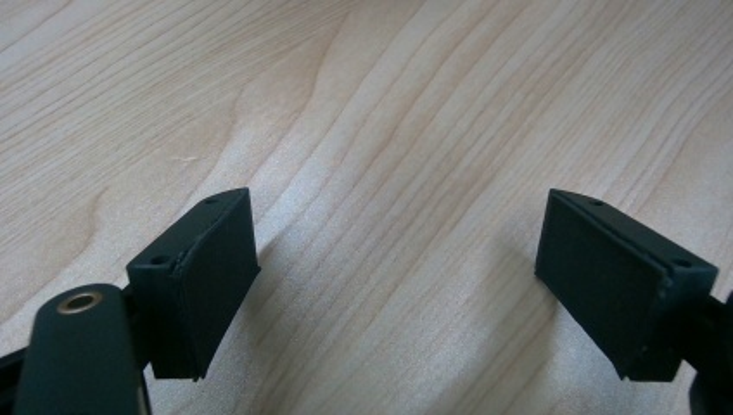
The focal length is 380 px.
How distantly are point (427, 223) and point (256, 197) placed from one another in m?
0.051

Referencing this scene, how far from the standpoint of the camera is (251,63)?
0.137 metres

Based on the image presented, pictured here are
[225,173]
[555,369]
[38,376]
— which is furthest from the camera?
[225,173]

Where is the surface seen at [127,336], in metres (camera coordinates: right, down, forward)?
(-0.034, 0.018, 0.053)

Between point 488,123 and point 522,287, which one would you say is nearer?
point 522,287

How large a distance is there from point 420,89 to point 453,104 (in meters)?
0.013

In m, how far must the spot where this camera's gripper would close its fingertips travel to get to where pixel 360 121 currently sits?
0.040

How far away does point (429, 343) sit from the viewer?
95mm

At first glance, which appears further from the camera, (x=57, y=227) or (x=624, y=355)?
(x=57, y=227)

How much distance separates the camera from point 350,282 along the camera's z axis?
10.1 centimetres

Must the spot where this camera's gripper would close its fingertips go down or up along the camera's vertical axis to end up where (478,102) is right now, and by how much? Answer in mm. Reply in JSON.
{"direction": "up", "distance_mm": 43}

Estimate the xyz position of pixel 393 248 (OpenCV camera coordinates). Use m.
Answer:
(0.008, 0.011, 0.106)

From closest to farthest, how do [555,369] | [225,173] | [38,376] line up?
[38,376], [555,369], [225,173]

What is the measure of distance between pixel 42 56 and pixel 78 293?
12.7 centimetres

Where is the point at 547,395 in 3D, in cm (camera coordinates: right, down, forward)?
(4.3, 4.5, 8.9)

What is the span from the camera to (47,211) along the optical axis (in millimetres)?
110

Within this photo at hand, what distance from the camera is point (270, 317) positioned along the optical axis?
0.320 ft

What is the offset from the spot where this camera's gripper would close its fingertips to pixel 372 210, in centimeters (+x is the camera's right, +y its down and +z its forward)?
(-0.8, -0.7, -0.3)

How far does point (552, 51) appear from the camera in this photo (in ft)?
0.459

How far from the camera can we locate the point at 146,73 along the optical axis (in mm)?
135

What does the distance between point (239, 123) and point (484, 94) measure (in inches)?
3.33

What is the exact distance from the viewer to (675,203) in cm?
11.2

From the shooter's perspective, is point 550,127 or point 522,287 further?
point 550,127

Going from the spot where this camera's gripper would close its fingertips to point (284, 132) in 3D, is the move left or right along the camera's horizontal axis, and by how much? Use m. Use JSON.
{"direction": "left", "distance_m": 0.037}

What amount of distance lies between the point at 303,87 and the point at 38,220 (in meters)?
0.090

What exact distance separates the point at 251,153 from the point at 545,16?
126 mm

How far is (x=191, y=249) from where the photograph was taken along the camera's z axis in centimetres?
6.4
